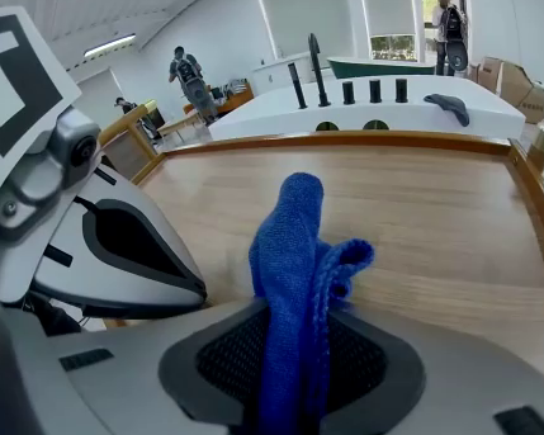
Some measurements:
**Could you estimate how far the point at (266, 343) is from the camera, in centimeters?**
Approximately 9.2cm.

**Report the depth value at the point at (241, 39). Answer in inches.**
About 113.8in.

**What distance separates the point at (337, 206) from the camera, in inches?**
Somewhere near 6.1in.

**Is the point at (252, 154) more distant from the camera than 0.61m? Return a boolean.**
False

